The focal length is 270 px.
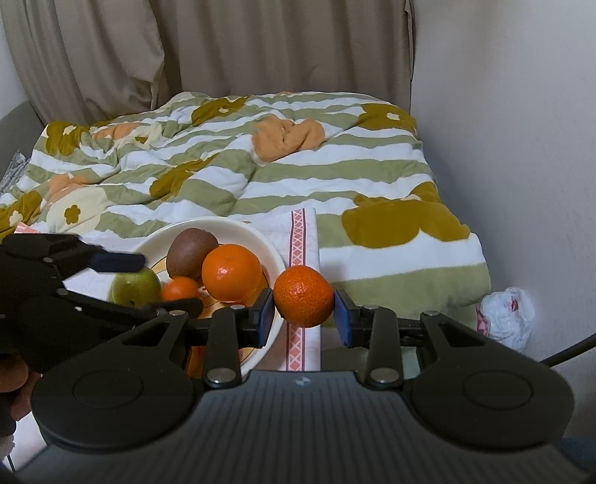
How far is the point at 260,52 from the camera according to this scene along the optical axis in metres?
1.081

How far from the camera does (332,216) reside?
20.12 inches

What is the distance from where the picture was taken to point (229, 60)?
1114 millimetres

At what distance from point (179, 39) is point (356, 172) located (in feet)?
3.400

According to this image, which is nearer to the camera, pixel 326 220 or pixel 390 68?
pixel 326 220

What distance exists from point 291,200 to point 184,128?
0.638 m

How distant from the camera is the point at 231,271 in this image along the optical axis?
0.238 m

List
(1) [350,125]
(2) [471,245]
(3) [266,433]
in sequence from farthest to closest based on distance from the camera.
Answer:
(1) [350,125], (2) [471,245], (3) [266,433]

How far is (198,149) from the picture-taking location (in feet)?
2.647

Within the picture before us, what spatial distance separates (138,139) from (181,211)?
22.37 inches

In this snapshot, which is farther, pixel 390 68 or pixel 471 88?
pixel 390 68

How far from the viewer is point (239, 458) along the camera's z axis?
34 mm

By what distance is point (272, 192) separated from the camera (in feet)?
2.224

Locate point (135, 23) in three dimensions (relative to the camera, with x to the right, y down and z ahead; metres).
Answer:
(-0.725, -0.897, 0.794)

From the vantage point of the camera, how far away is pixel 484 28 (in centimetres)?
44.8

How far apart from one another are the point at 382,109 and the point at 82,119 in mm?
1545

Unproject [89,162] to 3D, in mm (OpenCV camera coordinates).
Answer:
(-800, -253, 805)

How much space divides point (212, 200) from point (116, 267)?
44.0cm

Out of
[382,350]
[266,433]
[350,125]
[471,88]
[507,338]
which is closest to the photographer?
[266,433]

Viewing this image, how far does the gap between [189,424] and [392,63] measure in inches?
53.68

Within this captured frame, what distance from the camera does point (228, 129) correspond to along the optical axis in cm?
88.1

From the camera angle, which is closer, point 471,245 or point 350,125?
point 471,245

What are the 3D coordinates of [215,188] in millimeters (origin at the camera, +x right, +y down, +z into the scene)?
(-203, -95, 634)
